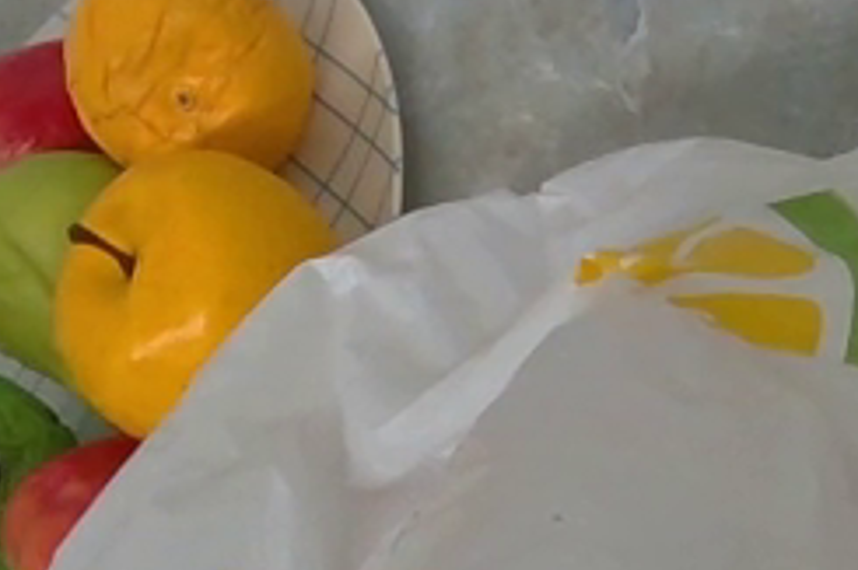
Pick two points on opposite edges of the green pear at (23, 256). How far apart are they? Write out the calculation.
Actual size ≈ 5.7 cm
Edges: (0, 346), (49, 157)
Size in pixels = √((49 - 0)² + (346 - 157)²) = 195 px
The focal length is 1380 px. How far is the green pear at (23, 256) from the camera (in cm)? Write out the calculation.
Distance = focal length × actual size / size in pixels = 1380 × 5.7 / 195 = 40.3 cm
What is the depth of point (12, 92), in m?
0.434
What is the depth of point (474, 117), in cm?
39.2
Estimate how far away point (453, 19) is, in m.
0.406
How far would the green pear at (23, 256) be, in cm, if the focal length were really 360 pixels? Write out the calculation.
Distance = focal length × actual size / size in pixels = 360 × 5.7 / 195 = 10.5 cm
